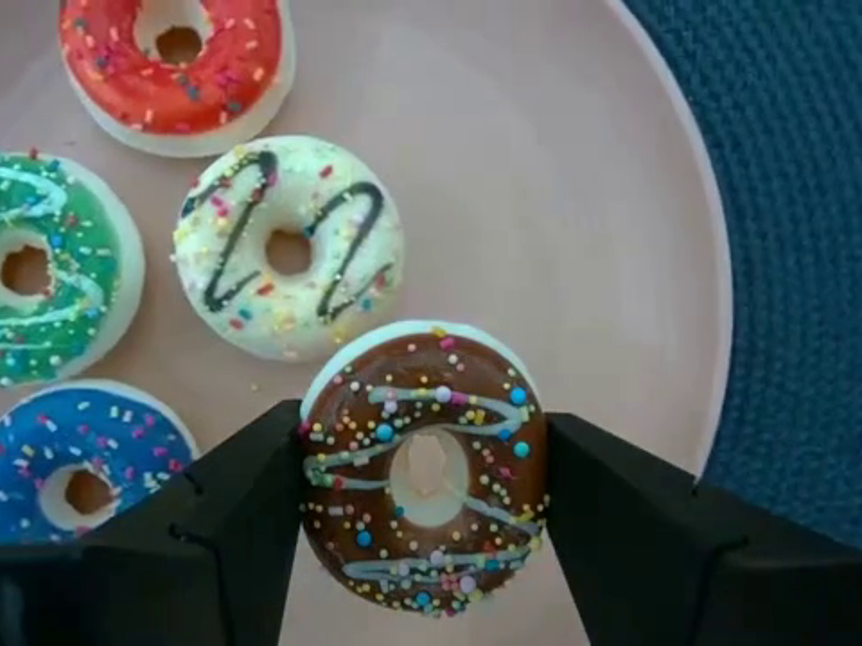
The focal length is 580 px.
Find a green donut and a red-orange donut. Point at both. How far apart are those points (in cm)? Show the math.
Green donut: pixel (18, 268), depth ≈ 12.1 cm
Red-orange donut: pixel (175, 60), depth ≈ 12.5 cm
Gap in the image plane ≈ 5.5 cm
Depth gap = 12.5 - 12.1 = 0.4 cm
Straight-line distance = sqrt(gap in the image plane^2 + depth gap^2) = sqrt(5.5^2 + 0.4^2) = 5.5 cm
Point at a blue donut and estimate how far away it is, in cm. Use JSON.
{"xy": [78, 465], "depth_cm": 12.0}
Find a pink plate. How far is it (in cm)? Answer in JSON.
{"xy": [584, 216], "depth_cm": 13.9}
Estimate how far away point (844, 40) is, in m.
0.157
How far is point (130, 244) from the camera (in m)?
0.118
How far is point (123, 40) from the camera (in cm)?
11.7
